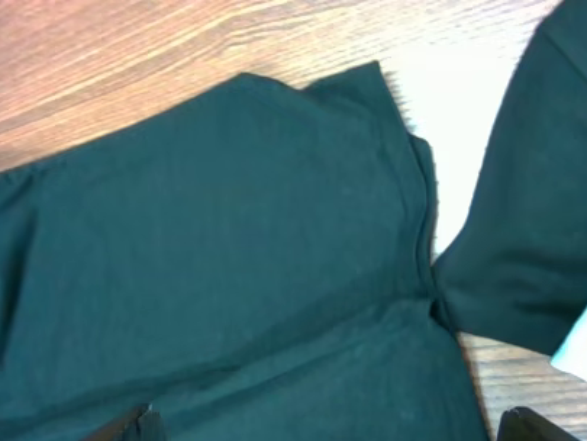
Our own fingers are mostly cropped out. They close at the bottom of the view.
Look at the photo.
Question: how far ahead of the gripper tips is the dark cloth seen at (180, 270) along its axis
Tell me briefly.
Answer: Roughly 0.228 m ahead of the tips.

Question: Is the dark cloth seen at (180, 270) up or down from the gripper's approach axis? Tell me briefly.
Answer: It's down in the gripper's frame.

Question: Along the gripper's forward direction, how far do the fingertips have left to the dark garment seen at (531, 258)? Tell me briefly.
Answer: Looks like 0.163 m.

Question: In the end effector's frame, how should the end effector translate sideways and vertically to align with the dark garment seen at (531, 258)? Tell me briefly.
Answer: You'd move 0.110 m to the right and 0.036 m down.

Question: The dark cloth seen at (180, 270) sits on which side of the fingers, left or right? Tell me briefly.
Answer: Left.

